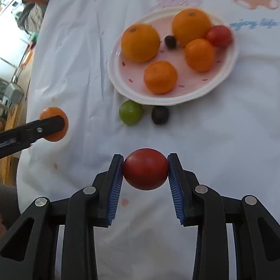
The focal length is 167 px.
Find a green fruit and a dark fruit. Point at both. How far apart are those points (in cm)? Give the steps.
Green fruit: at (131, 112), depth ≈ 21.4 cm
Dark fruit: at (160, 115), depth ≈ 20.1 cm
Offset in the image plane ≈ 3.6 cm
Depth offset = 21.4 - 20.1 = 1.3 cm
Distance = sqrt(offset in the image plane^2 + depth offset^2) = sqrt(3.6^2 + 1.3^2) = 3.8 cm
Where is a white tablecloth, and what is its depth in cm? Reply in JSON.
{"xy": [274, 126], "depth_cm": 14.7}
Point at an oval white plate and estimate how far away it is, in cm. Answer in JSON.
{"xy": [232, 64], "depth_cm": 17.5}
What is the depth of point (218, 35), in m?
0.18
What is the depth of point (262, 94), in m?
0.16
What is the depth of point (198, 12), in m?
0.19
